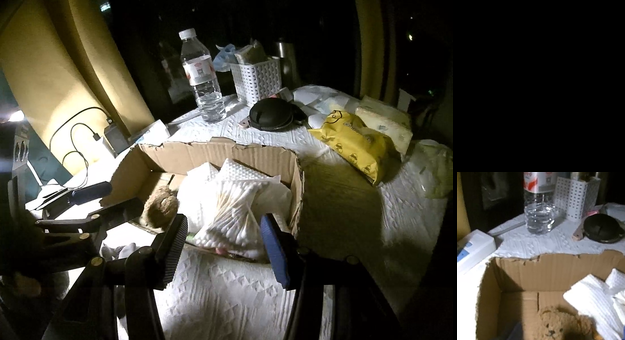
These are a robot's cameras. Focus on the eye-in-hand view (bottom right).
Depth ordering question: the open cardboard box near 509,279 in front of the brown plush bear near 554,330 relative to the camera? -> No
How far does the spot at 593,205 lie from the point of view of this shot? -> 17.0 in
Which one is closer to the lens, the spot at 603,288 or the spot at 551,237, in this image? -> The spot at 603,288
